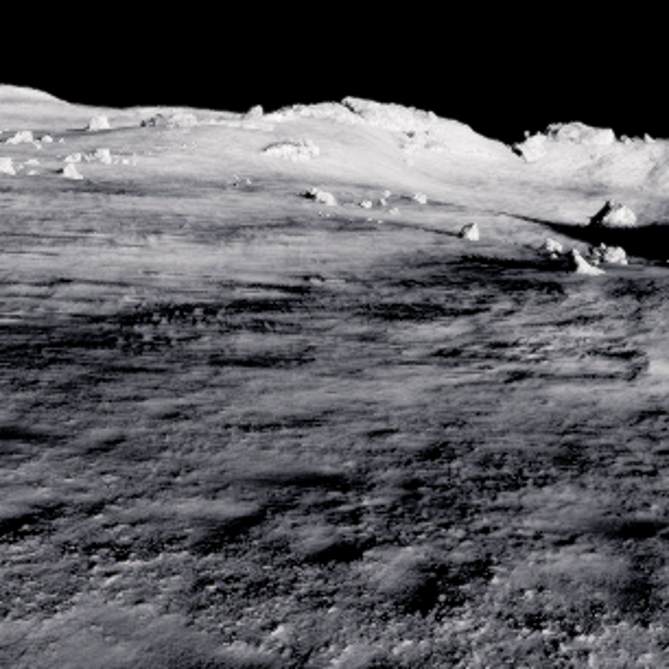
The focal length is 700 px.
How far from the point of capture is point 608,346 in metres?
20.7

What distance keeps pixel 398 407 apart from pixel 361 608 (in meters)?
6.88

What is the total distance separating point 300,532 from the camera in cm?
792

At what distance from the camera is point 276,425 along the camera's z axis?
11512 millimetres

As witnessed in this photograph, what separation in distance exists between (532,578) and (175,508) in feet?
12.7

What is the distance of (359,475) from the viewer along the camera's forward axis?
9.74 metres

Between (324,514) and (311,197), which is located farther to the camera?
(311,197)

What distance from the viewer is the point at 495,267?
35.6m

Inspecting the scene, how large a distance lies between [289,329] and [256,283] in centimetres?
719

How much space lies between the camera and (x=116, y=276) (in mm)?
24420

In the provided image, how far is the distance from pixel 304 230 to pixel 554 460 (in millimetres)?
34309

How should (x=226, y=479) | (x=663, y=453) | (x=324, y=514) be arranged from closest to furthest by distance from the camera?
(x=324, y=514) → (x=226, y=479) → (x=663, y=453)

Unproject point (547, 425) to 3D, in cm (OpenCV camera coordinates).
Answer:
(395, 159, 1309)

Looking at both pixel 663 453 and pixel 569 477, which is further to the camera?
pixel 663 453

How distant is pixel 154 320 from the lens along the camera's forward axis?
1860 centimetres

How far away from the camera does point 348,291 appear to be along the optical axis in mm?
26496

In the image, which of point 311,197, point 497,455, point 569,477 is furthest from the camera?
point 311,197

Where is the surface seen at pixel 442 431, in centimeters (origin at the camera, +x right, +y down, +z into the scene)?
(185, 156, 1206)

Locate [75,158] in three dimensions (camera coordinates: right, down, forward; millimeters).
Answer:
(-28913, -20012, 77759)

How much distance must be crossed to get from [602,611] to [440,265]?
97.6 feet

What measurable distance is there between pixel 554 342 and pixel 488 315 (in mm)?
3656

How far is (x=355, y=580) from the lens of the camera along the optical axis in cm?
703

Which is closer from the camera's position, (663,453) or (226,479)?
(226,479)
